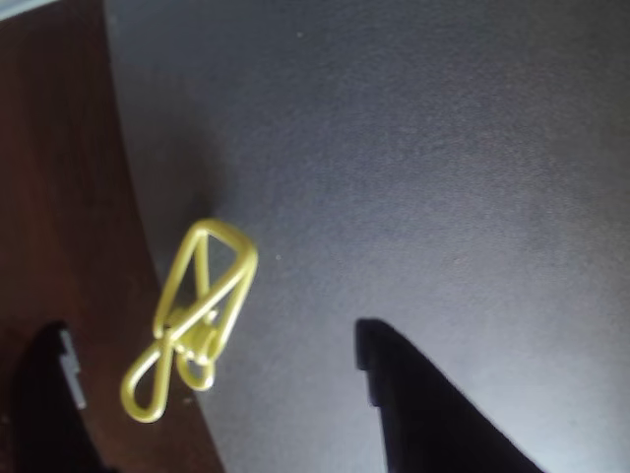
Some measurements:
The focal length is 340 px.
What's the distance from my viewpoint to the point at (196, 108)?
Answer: 4.3in
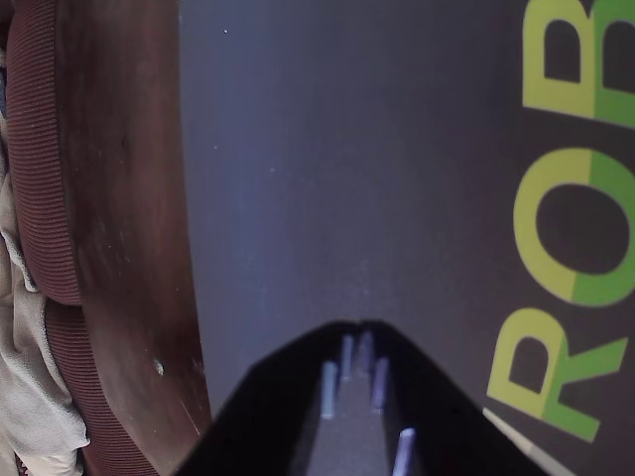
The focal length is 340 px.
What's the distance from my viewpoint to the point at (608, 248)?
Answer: 3.4in
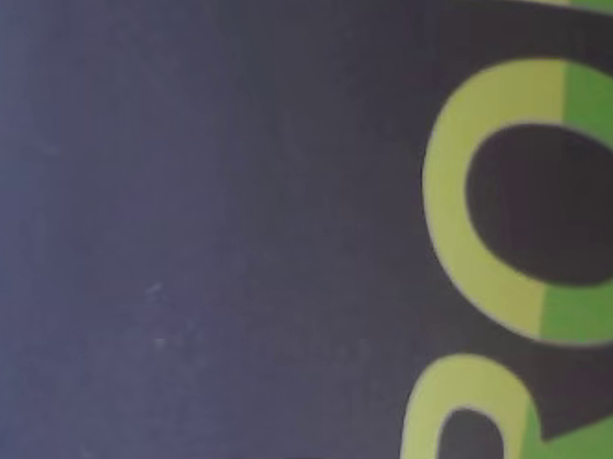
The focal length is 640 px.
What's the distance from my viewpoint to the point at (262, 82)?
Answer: 5.0in
